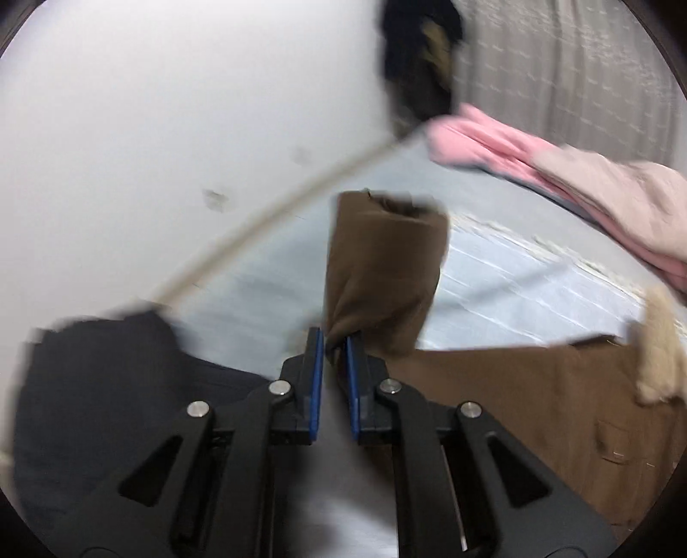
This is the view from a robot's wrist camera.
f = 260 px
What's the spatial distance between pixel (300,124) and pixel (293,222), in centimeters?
72.7 centimeters.
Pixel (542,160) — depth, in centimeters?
50.6 centimeters.
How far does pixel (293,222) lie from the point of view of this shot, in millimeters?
459 millimeters.
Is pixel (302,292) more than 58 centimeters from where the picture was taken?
No.
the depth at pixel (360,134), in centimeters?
127.1 centimeters.
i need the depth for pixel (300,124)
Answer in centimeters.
96.2 centimeters.
